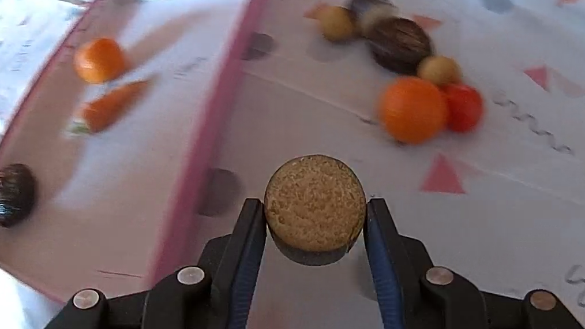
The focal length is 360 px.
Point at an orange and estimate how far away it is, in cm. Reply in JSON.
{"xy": [412, 105], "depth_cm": 18.9}
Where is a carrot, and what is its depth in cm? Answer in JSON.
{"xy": [95, 115], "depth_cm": 21.8}
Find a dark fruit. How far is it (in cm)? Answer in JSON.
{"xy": [11, 189], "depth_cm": 17.8}
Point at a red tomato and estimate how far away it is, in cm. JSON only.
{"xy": [464, 103], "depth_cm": 19.8}
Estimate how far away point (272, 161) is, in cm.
20.6
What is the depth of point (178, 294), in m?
0.069
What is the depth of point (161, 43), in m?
0.283
